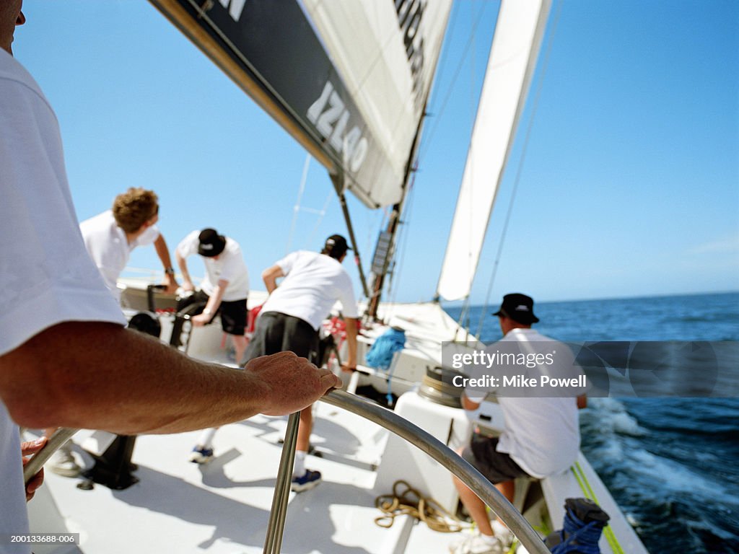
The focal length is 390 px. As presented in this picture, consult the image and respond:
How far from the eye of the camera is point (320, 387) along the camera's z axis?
65 centimetres

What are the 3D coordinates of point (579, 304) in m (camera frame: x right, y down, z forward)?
(37.45, 4.96, 69.50)

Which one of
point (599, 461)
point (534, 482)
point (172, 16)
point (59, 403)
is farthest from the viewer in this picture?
point (599, 461)

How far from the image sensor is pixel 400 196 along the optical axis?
20.2ft

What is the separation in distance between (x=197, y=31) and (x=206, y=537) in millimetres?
2072

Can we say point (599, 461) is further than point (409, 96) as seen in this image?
Yes

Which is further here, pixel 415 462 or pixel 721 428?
pixel 721 428

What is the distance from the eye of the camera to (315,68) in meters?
2.03

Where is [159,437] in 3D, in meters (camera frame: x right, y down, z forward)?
(-1.40, 1.07, 2.60)

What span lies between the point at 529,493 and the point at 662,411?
8.26 m

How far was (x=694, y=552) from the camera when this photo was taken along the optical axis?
338cm

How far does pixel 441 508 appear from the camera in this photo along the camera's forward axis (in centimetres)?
226

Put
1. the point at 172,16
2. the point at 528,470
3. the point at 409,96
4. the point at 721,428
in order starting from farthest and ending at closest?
the point at 721,428 → the point at 409,96 → the point at 528,470 → the point at 172,16

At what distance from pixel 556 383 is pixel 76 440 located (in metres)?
2.64

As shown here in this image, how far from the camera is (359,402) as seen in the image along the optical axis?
0.90 metres

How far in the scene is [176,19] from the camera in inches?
50.8

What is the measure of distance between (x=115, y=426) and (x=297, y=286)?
2052mm

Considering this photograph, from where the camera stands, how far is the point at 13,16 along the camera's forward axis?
420mm

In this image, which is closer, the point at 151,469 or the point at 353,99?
the point at 151,469

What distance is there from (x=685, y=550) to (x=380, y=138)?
183 inches

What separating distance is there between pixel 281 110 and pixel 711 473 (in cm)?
707

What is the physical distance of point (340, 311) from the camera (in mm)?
4980

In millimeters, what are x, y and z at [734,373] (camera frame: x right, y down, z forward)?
(8593, 2269, 9164)
